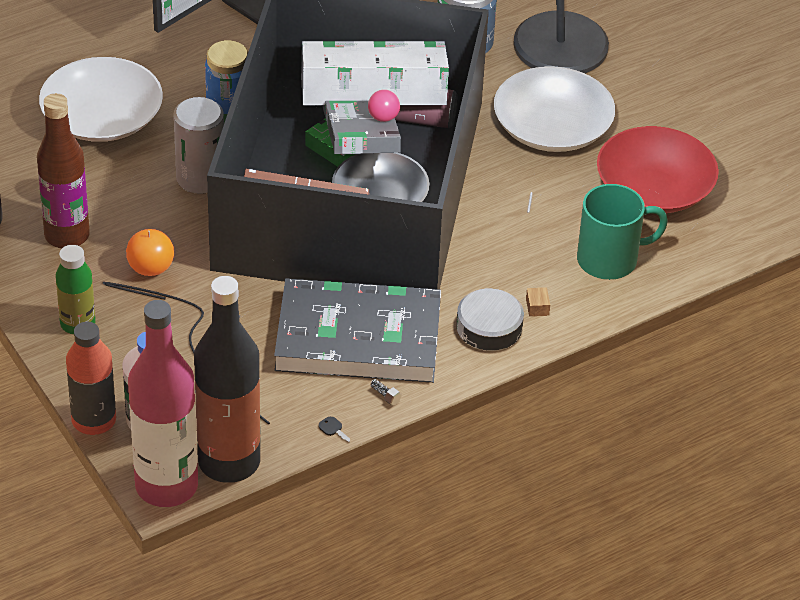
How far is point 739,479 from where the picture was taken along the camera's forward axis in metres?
4.25

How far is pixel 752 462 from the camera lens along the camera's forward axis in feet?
14.03

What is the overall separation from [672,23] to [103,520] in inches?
50.60

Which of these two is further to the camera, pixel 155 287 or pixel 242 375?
pixel 155 287

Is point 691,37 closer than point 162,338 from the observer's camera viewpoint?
No

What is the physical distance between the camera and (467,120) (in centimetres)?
328.7

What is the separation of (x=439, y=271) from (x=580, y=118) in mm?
409

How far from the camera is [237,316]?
2835mm

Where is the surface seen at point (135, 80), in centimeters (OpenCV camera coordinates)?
(-37.0, -30.7, 347.3)

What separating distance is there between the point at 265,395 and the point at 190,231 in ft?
1.02

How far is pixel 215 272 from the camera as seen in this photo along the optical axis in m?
3.25

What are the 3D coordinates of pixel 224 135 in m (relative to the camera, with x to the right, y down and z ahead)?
(-0.225, -0.210, 3.178)

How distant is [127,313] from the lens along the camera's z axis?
3188 mm

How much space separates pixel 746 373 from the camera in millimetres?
4423

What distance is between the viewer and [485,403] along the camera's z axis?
3.13 metres

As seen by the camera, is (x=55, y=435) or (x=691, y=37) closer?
(x=691, y=37)

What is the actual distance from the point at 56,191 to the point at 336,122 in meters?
0.38
